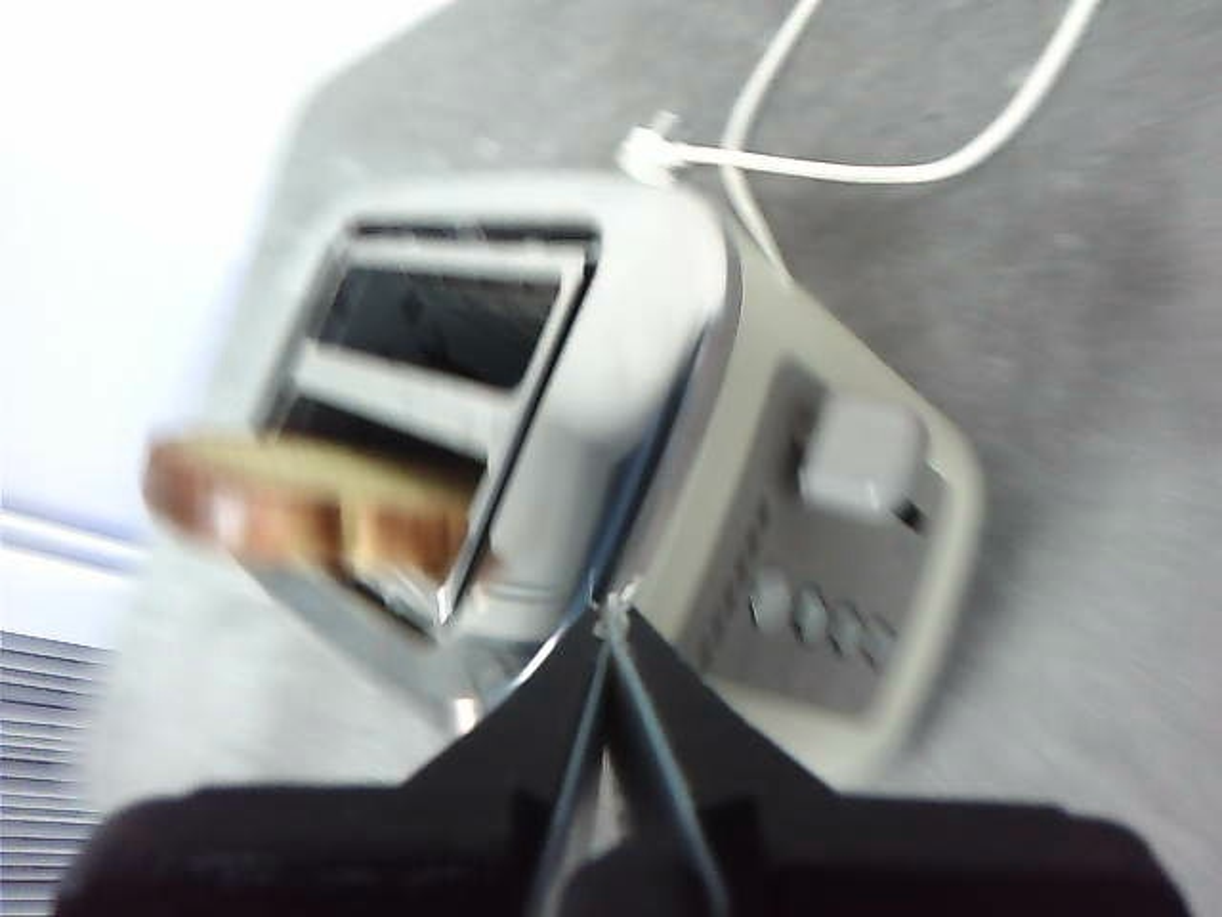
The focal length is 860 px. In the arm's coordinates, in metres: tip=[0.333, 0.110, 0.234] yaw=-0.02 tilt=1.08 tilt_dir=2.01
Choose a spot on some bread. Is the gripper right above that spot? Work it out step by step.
Bread: at (277, 501)
Going straight down, the gripper lands at: (1054, 811)
Offset right in the image ≈ -0.104 m
Offset up in the image ≈ 0.052 m
Image right, in the arm's axes = (cos(yaw), sin(yaw)) = (cos(-0.02), sin(-0.02)) = (1.000, -0.020)
Image up, in the arm's axes = (-sin(yaw), cos(yaw)) = (0.020, 1.000)
Move = offset right × image right + offset up × image up = -0.104 × (1.000, -0.020) + 0.052 × (0.020, 1.000) = (-0.103, 0.054) m
Target = tip + move = (0.333, 0.110) + (-0.103, 0.054) = (0.230, 0.164) m
Distance to move = √((-0.103)² + 0.054²) = 0.116 m
Lined up (within 0.02 m)? 0.116 ≥ 0.02, so no
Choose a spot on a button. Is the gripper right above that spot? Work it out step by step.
Button: at (770, 583)
Going straight down, the gripper lands at: (1054, 811)
Offset right in the image ≈ -0.025 m
Offset up in the image ≈ 0.043 m
Image right, in the arm's axes = (cos(yaw), sin(yaw)) = (cos(-0.02), sin(-0.02)) = (1.000, -0.020)
Image up, in the arm's axes = (-sin(yaw), cos(yaw)) = (0.020, 1.000)
Move = offset right × image right + offset up × image up = -0.025 × (1.000, -0.020) + 0.043 × (0.020, 1.000) = (-0.024, 0.043) m
Target = tip + move = (0.333, 0.110) + (-0.024, 0.043) = (0.309, 0.153) m
Distance to move = √((-0.024)² + 0.043²) = 0.049 m
Lined up (within 0.02 m)? 0.049 ≥ 0.02, so no
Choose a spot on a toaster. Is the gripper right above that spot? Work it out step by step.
Toaster: at (684, 444)
Going straight down, the gripper lands at: (1054, 811)
Offset right in the image ≈ -0.016 m
Offset up in the image ≈ 0.059 m
Image right, in the arm's axes = (cos(yaw), sin(yaw)) = (cos(-0.02), sin(-0.02)) = (1.000, -0.020)
Image up, in the arm's axes = (-sin(yaw), cos(yaw)) = (0.020, 1.000)
Move = offset right × image right + offset up × image up = -0.016 × (1.000, -0.020) + 0.059 × (0.020, 1.000) = (-0.015, 0.059) m
Target = tip + move = (0.333, 0.110) + (-0.015, 0.059) = (0.318, 0.169) m
Distance to move = √((-0.015)² + 0.059²) = 0.061 m
Lined up (within 0.02 m)? 0.061 ≥ 0.02, so no
